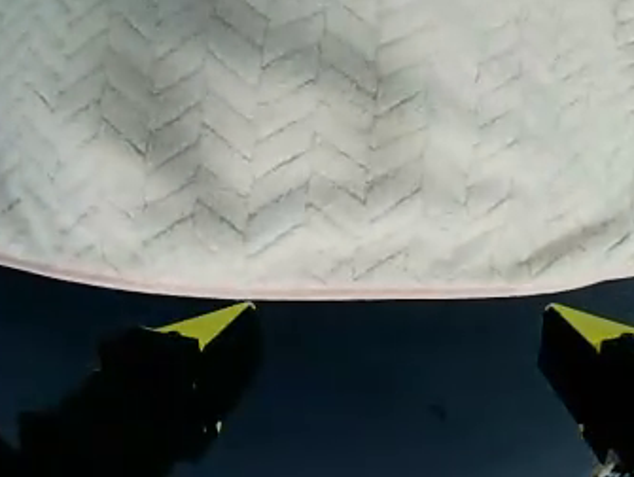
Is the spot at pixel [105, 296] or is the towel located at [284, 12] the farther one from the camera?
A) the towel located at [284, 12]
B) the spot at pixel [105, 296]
B
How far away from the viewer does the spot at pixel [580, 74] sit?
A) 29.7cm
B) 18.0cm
B
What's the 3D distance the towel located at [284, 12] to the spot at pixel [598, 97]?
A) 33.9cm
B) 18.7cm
B
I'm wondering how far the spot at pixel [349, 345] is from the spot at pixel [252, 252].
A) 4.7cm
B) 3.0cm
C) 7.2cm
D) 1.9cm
C
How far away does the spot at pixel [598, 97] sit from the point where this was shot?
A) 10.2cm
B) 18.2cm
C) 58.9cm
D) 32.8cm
B
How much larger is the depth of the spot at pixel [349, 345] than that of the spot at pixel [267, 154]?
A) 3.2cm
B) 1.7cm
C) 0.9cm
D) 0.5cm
A
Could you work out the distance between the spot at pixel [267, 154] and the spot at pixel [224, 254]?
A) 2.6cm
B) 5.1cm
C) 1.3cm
B
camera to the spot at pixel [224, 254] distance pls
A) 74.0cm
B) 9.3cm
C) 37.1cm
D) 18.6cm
D
